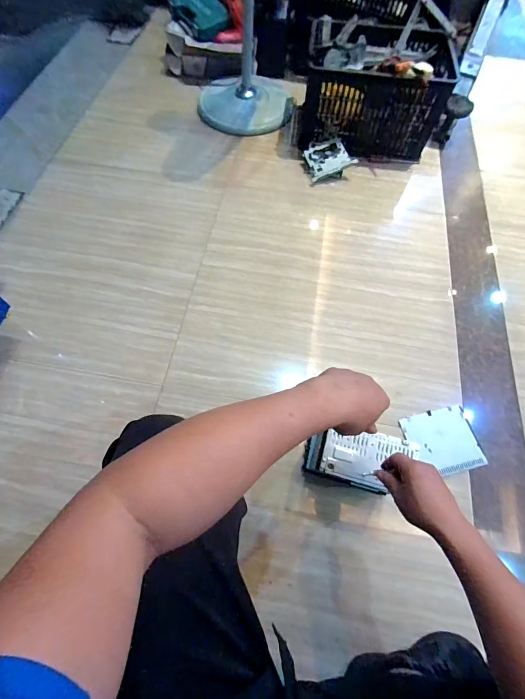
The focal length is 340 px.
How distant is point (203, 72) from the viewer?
1.652m

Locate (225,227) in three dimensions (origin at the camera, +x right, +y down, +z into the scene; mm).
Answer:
(-131, -431, 1194)

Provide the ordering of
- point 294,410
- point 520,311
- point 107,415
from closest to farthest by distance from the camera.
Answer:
point 294,410
point 107,415
point 520,311

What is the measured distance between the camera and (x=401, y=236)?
1.141 m

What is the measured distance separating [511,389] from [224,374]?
2.598 ft

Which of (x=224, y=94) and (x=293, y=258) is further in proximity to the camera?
(x=224, y=94)

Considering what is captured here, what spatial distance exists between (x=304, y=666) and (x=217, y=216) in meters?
1.258

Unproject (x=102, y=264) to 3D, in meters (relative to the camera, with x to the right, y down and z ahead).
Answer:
(-0.545, -0.291, 1.148)

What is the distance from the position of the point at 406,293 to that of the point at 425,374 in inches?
11.43

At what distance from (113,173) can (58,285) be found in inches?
21.43

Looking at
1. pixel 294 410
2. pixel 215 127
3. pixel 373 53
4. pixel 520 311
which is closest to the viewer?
pixel 294 410

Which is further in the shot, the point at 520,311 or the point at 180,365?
the point at 520,311

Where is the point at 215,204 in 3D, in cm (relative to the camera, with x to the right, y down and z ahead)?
(-17.3, -53.5, 124.0)

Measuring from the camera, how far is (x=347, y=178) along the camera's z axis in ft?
4.281

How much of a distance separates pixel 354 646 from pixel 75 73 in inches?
100.73

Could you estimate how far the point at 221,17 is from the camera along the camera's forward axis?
1.639 m

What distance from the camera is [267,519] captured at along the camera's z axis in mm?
769

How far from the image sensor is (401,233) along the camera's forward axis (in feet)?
3.768

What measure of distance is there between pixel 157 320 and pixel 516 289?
115.1 cm

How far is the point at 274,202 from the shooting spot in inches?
49.85

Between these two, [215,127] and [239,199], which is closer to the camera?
[239,199]

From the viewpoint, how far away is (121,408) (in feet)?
2.903

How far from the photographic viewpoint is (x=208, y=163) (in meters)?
1.354
